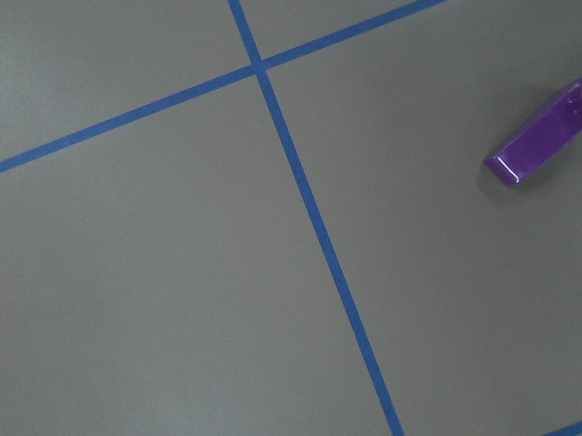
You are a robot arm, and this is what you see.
the depth at the spot at pixel [264, 348]? Round it. Spell it out.
Answer:
Thirty-eight centimetres
depth from camera for the spot at pixel [548, 336]
Round it. Spell it out.
Answer:
Thirty-seven centimetres
How far does the spot at pixel [226, 357] sit from the spot at pixel [391, 366]? Round it. Spell it out.
Answer:
Fifteen centimetres
what is distance between the spot at pixel [147, 196] and the spot at pixel [264, 348]
Round it. Spell it out.
Answer:
Seventeen centimetres
Give me the range from the camera to the spot at pixel [271, 54]. Round it. Spell it out.
Answer:
Thirty-nine centimetres
What's the depth to the spot at pixel [147, 196]? Round it. Spell it out.
Answer:
Thirty-nine centimetres
